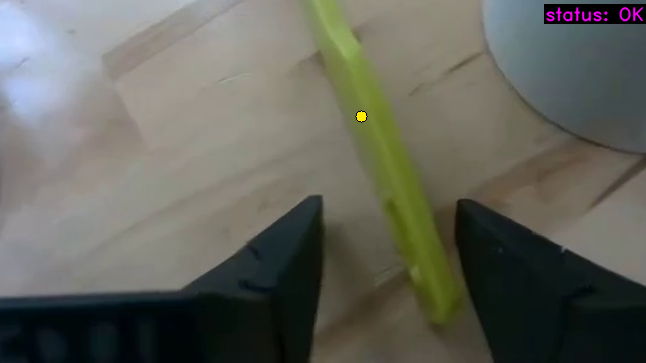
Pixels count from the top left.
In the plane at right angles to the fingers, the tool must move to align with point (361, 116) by 9 mm to the left and 27 mm up.
